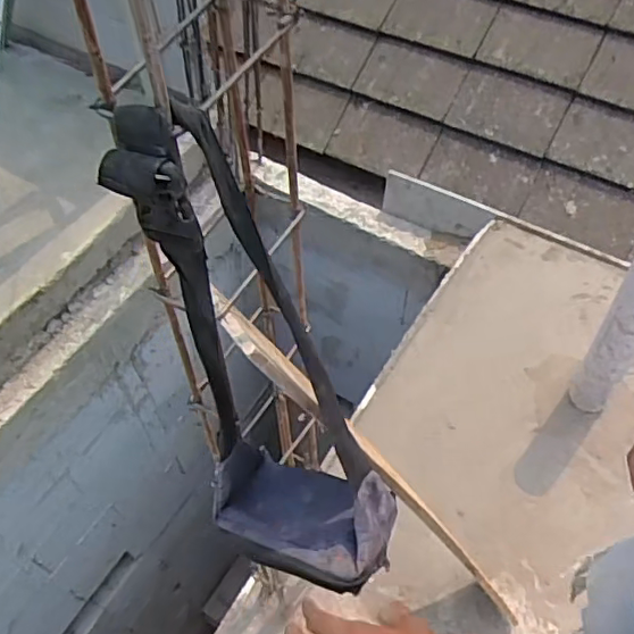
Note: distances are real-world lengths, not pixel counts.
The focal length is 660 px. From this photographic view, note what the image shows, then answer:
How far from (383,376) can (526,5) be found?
1467 millimetres

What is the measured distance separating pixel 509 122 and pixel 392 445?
4.232 ft

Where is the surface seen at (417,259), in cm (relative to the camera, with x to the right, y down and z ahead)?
(28.5, -16.3, 186.8)

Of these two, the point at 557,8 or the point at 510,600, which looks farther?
the point at 557,8

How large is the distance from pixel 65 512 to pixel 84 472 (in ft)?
0.481

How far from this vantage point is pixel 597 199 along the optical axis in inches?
82.47

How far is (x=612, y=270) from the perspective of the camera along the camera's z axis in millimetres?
1667

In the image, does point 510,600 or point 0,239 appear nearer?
point 510,600

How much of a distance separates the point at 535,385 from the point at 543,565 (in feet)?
1.316

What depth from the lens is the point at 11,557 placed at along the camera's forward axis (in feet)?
6.079

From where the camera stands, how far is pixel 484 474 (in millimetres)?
1403

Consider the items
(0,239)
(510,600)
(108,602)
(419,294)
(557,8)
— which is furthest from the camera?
(108,602)

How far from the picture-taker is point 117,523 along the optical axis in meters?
2.334

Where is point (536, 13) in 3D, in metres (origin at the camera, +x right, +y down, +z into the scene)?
(0.729, -1.007, 2.183)

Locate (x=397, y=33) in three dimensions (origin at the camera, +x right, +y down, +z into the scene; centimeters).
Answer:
(28.4, -100.7, 233.9)

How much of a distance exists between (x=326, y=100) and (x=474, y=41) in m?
0.539

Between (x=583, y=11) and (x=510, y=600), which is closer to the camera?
(x=510, y=600)

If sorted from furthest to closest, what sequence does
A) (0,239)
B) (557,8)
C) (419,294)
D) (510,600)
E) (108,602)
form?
(108,602)
(557,8)
(419,294)
(0,239)
(510,600)

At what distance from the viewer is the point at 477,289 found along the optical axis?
1.664 meters

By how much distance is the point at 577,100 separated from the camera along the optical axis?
214.2cm

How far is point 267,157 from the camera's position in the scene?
2062mm

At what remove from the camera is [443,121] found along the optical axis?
2247 millimetres

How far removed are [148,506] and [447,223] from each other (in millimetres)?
1522
